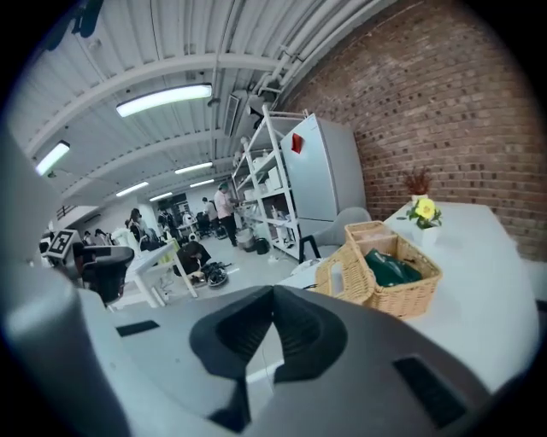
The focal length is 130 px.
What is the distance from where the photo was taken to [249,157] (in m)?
2.117

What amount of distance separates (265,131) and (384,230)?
177.9cm

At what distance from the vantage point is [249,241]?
2494 millimetres

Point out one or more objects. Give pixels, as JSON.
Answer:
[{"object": "box", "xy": [389, 281]}]

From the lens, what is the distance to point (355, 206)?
1.078 metres

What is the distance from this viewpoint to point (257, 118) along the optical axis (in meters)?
2.134

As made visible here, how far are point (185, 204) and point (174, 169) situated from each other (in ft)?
5.230

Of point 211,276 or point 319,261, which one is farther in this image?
point 211,276

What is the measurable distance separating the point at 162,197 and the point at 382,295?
651.0cm

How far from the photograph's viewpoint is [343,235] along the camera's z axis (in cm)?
87.2

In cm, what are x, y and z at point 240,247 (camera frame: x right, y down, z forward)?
(-75.9, 57.7, 281.1)

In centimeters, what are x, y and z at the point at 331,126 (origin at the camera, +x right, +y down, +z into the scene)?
(46.6, -78.1, 87.6)

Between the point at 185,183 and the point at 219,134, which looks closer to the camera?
the point at 219,134

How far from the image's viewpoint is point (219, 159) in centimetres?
447.5

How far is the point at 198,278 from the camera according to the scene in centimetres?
179.3

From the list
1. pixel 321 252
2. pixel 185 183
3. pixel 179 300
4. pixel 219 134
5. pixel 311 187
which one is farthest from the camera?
pixel 185 183

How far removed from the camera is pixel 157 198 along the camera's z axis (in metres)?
4.289

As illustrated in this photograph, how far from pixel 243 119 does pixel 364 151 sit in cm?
222.9
